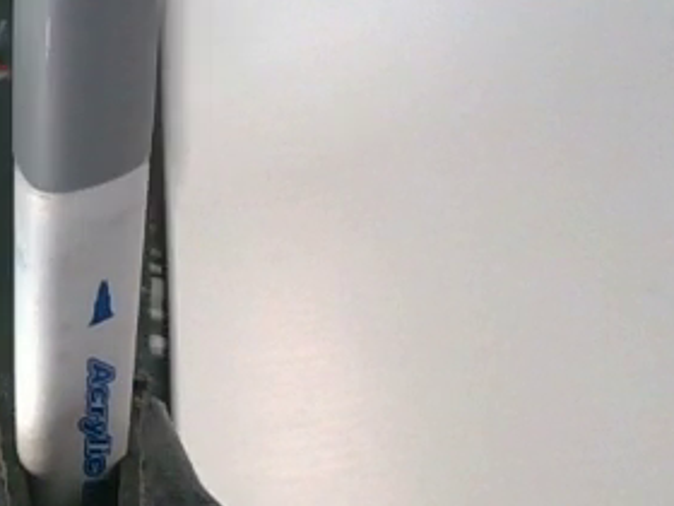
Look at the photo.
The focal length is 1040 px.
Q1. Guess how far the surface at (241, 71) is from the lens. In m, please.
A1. 0.516m, roughly.

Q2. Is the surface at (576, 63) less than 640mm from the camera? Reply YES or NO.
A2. YES

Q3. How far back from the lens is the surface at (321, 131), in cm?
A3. Roughly 48.7cm from the viewpoint.

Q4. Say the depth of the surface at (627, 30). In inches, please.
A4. 17.7in or so.

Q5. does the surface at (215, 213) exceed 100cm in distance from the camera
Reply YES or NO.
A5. NO

